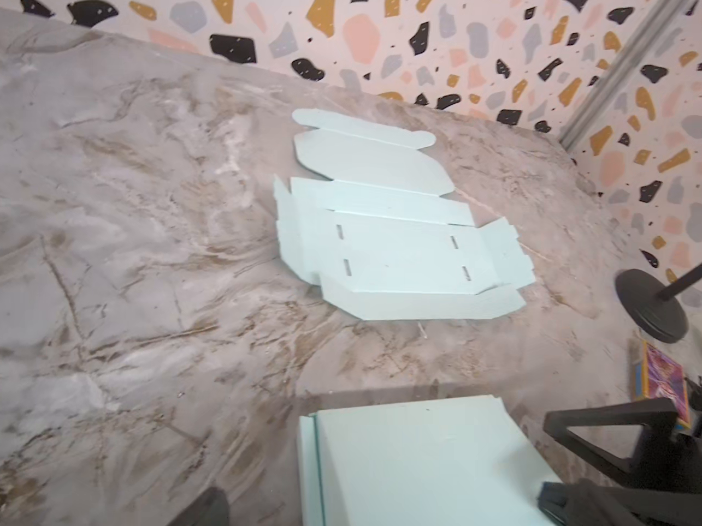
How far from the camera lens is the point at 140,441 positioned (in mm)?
238

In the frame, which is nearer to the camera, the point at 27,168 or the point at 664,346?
the point at 27,168

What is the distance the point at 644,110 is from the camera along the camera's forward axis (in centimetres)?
65.0

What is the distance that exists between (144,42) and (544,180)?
59.7 cm

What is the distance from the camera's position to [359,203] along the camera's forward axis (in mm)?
427

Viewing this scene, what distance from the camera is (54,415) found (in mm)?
237

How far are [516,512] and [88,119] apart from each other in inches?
18.29

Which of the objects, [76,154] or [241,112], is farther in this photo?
[241,112]

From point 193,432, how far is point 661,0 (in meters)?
0.902

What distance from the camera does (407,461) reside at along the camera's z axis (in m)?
0.204

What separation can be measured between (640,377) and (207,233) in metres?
0.481

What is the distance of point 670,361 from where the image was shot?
0.400 metres

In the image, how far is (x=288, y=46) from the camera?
55.5cm

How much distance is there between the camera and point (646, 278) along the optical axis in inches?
19.64

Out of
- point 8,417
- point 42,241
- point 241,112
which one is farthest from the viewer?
point 241,112

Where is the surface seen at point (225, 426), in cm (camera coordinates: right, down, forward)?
(-8.3, 10.5, 25.5)

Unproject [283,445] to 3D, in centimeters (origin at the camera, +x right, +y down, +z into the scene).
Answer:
(-4.5, 12.0, 25.6)

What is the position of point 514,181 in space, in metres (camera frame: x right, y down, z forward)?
(0.268, -0.122, 0.581)

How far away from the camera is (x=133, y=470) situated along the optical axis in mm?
228

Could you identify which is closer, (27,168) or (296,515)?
(296,515)

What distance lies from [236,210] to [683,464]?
0.390 metres

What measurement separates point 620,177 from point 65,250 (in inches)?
33.40

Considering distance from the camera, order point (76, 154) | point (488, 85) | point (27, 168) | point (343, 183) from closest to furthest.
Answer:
point (27, 168) < point (76, 154) < point (343, 183) < point (488, 85)
